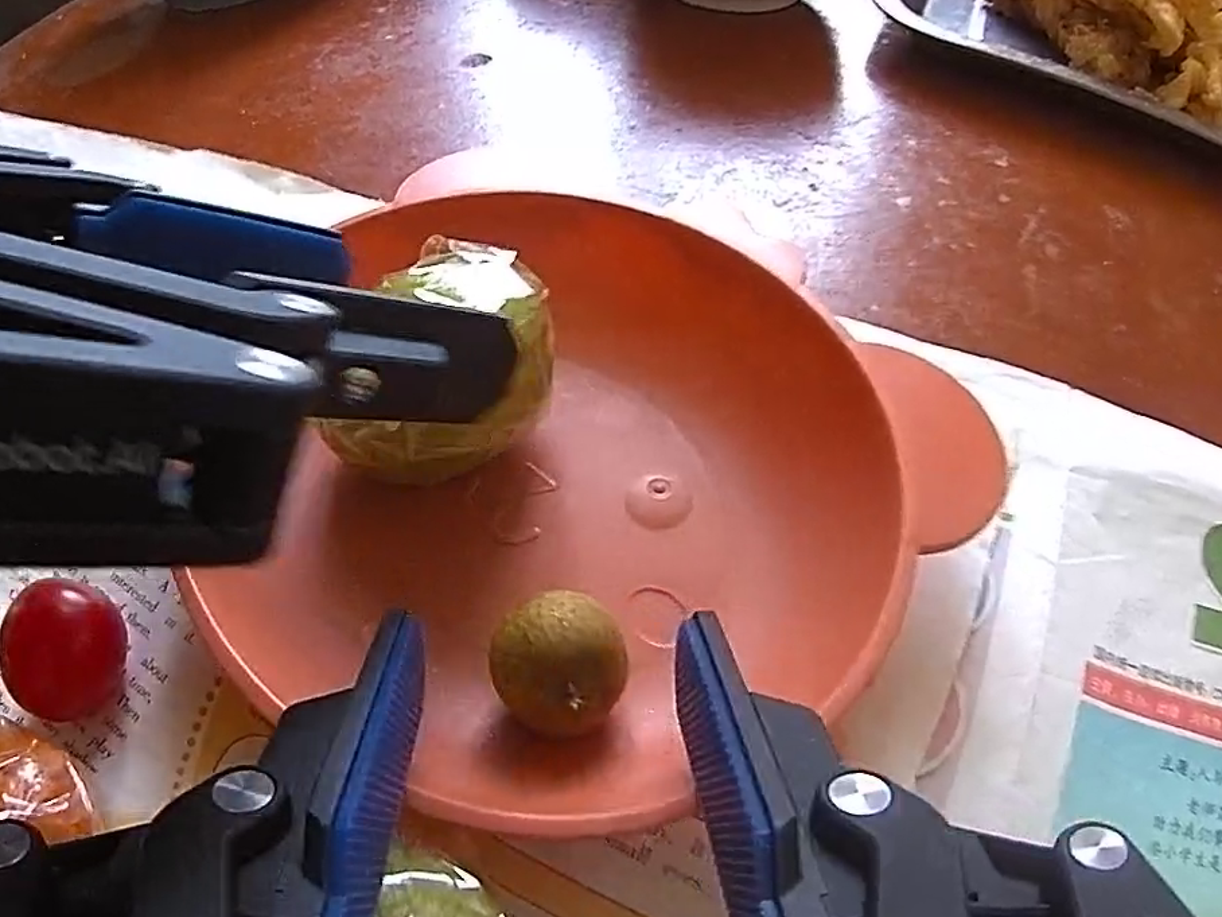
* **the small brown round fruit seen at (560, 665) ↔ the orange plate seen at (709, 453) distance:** 6.3 cm
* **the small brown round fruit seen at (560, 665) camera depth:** 12.8 cm
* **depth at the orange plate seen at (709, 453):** 17.0 cm
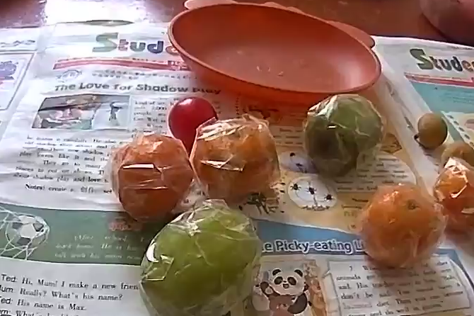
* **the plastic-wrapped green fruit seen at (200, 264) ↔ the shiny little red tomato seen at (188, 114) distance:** 11.0 cm
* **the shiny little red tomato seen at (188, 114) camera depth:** 23.9 cm
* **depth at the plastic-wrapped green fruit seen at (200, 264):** 15.6 cm
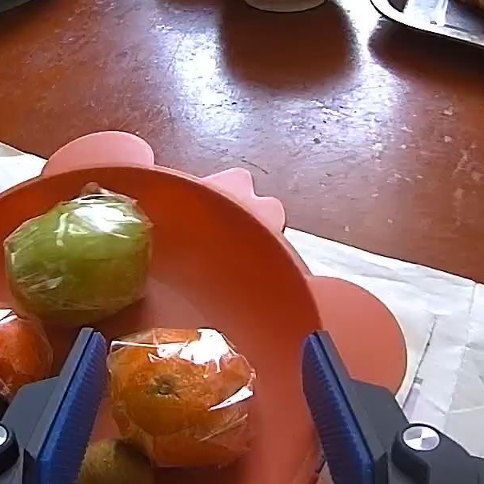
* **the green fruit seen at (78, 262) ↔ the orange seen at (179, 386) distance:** 5.2 cm
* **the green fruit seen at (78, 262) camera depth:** 14.7 cm
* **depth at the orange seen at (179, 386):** 11.8 cm
